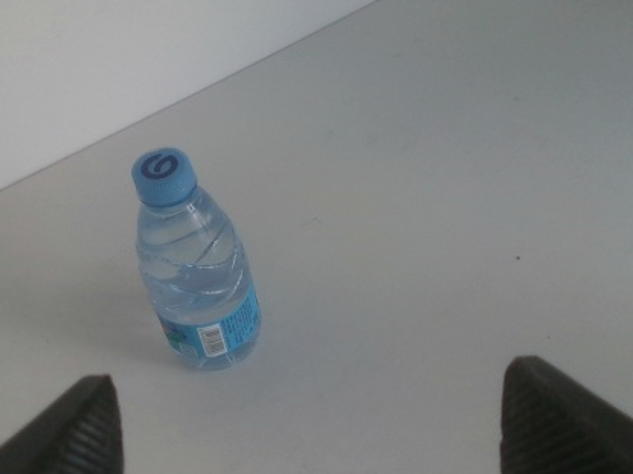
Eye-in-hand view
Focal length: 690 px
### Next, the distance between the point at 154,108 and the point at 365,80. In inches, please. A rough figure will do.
About 8 inches, straight-line.

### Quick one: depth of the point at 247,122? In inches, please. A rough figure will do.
25 inches, roughly.

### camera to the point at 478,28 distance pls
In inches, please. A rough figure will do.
It's roughly 27 inches from the lens.

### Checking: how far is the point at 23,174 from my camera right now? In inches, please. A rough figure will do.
24 inches from the camera.

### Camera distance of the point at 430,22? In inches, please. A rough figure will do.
28 inches, roughly.

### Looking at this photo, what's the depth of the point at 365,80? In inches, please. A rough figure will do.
Its depth is about 26 inches.

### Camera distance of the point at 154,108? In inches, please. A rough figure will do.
It's about 25 inches away.

